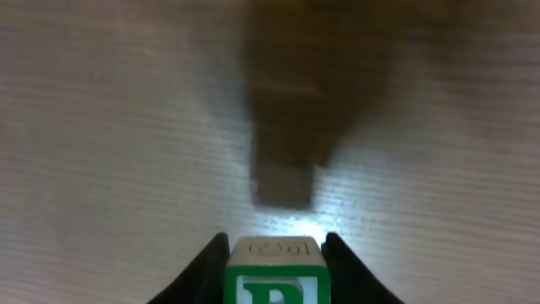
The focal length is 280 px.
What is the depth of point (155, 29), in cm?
9.9
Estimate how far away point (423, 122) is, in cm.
10.1
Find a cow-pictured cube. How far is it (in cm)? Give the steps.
Pixel: (276, 271)
Edges: (226, 270), (327, 270)
Span in the image = 327 - 226 = 101 px
Actual span ≈ 2.5 cm
Depth = focal length · actual span / span in the image = 280 · 2.5 / 101 = 6.9 cm
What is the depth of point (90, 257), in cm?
14.9
